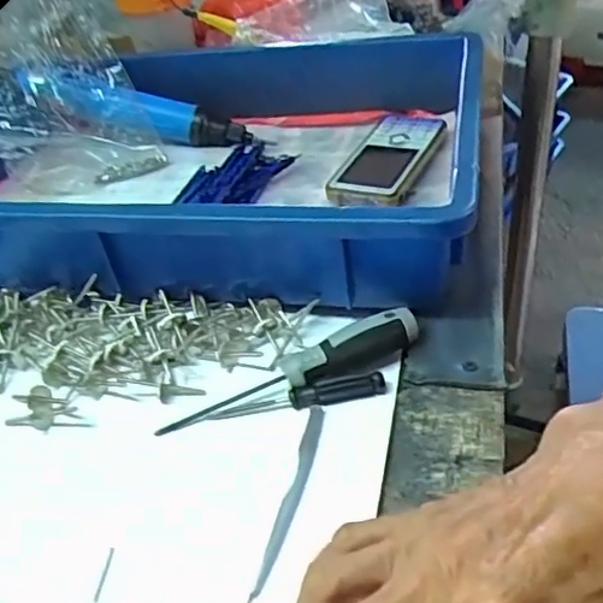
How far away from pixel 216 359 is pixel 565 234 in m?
1.55

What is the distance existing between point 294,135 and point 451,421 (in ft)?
1.19

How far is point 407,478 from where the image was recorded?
0.31 metres

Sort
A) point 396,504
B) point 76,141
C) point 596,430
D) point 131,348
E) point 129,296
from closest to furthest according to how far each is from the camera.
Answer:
point 596,430 → point 396,504 → point 131,348 → point 129,296 → point 76,141

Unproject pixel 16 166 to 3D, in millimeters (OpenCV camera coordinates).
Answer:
(-244, -116, 580)

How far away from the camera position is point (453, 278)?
410mm

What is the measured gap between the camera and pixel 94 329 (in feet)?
1.37

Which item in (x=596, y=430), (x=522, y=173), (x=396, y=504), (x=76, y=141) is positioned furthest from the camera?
(x=522, y=173)

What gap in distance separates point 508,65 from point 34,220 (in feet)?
1.96

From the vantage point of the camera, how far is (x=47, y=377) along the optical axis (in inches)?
15.33

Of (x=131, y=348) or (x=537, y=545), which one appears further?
(x=131, y=348)

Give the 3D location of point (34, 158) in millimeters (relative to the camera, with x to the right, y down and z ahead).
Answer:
(-228, -123, 578)

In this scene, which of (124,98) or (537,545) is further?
(124,98)

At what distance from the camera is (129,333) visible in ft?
1.34

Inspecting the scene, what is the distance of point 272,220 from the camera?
36.6 cm

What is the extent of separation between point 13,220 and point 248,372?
0.17 metres

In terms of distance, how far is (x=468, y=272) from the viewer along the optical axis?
0.41 meters

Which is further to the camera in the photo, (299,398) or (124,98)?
(124,98)

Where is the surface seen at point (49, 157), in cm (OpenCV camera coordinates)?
(-21.8, -12.5, 58.7)

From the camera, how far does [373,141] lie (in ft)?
1.80

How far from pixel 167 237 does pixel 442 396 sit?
179 millimetres

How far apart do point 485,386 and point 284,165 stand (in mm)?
281

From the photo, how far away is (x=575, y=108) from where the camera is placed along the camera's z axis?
231.0 cm
